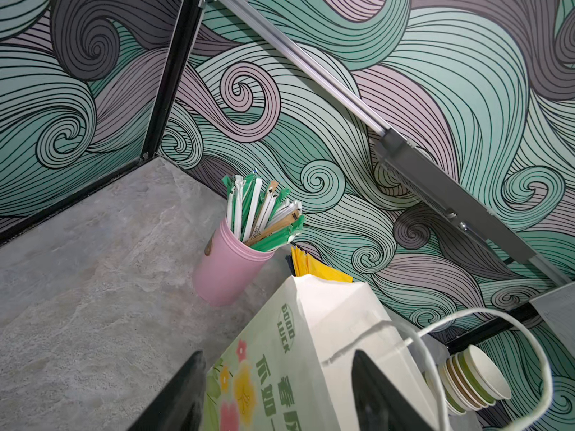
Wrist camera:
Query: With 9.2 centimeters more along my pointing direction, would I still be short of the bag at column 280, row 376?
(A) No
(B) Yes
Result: (A)
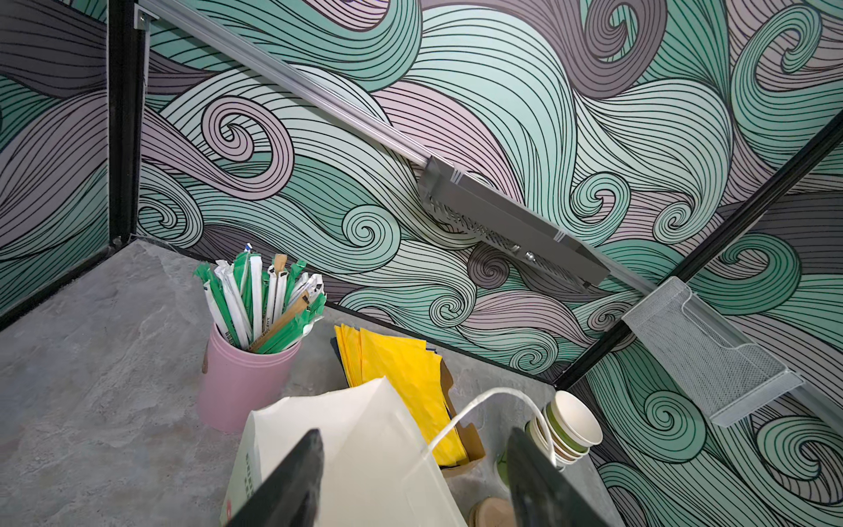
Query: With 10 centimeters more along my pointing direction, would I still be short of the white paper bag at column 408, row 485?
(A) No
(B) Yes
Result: (A)
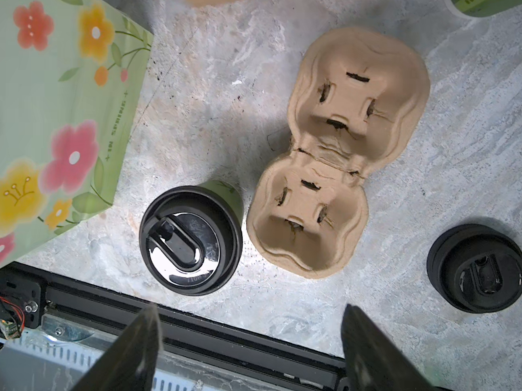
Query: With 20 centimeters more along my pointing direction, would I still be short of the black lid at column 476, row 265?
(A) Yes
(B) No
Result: (B)
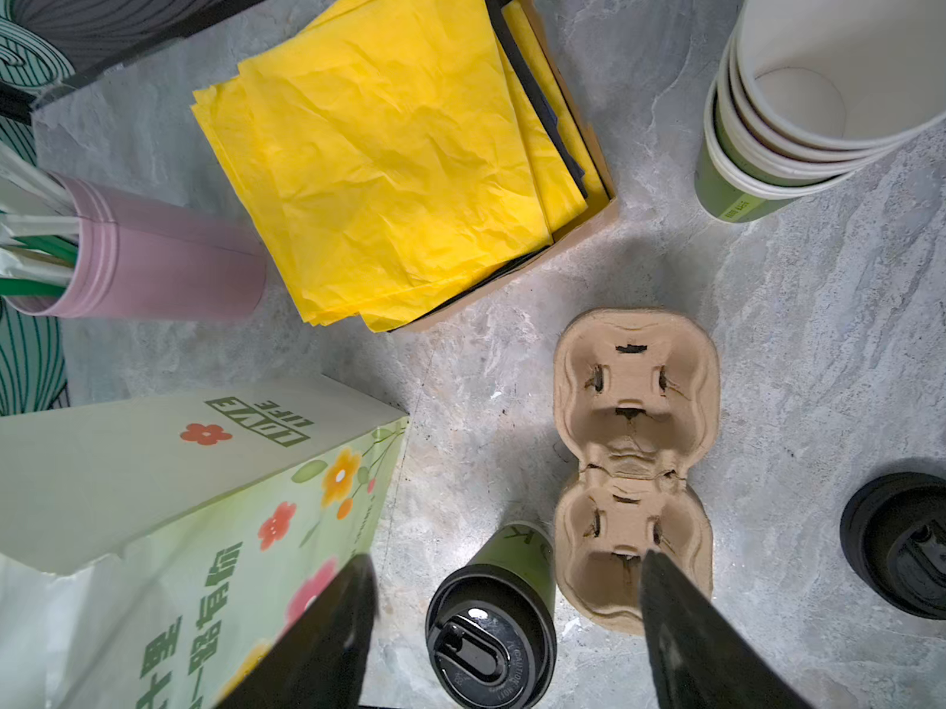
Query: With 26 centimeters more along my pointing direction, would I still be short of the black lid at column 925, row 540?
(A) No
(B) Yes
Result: (A)
